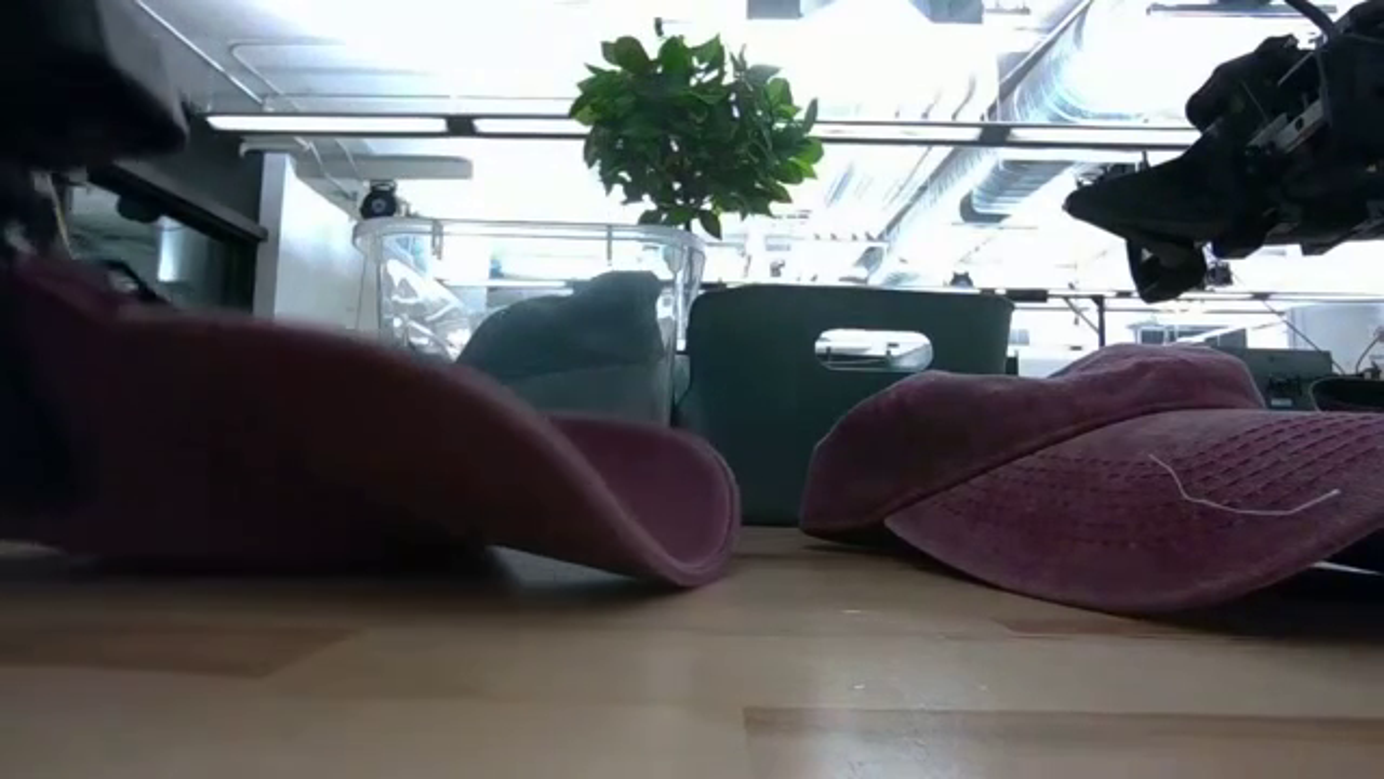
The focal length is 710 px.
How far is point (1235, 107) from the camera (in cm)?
40.6
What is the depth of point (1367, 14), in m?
0.392
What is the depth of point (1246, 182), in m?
0.368
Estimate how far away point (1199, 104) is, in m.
0.431
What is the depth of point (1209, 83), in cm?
41.8
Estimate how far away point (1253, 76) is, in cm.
39.3
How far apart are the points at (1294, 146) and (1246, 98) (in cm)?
6.8
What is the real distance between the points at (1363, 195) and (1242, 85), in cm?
8.6
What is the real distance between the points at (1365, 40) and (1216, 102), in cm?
7.3
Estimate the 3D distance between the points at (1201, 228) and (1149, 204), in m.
0.029
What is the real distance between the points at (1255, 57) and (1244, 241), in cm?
10.2
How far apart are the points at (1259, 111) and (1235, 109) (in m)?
0.016
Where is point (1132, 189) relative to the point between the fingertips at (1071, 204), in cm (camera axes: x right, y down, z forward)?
2.6, -0.5, -1.5
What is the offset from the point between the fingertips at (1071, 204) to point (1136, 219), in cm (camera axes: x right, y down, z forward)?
2.8, 1.3, -1.6
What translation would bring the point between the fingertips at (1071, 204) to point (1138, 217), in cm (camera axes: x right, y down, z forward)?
2.7, 1.2, -1.9
